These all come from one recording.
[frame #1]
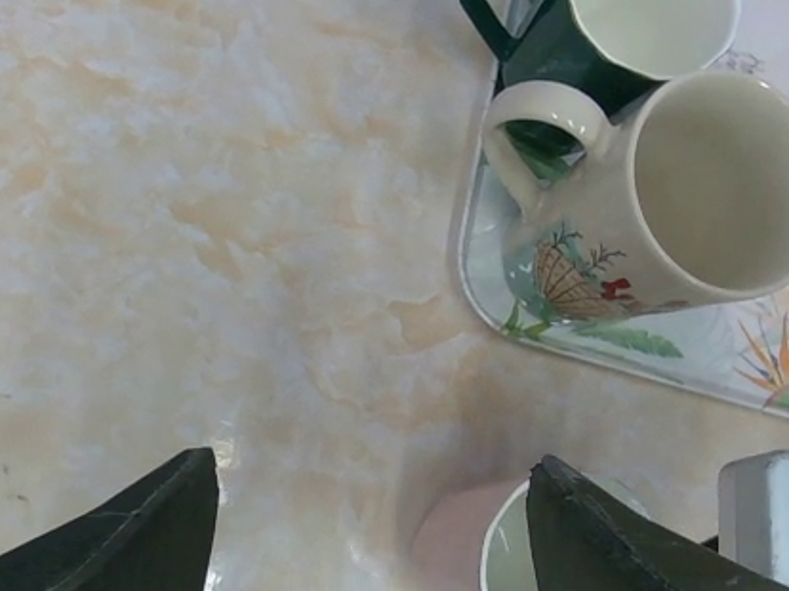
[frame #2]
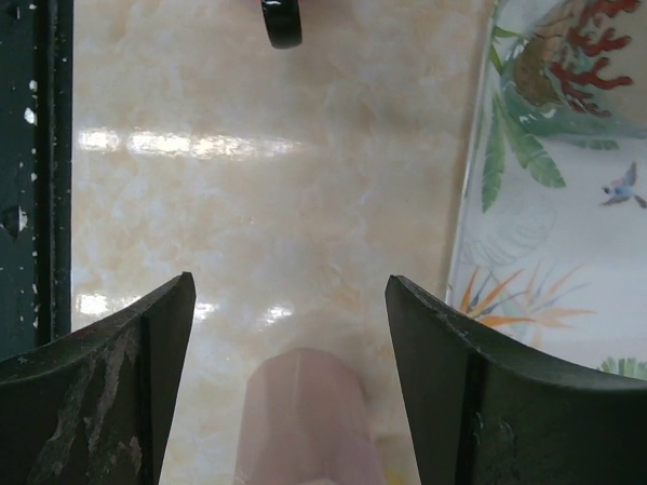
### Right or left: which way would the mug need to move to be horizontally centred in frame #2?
Left.

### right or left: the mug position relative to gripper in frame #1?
Right.

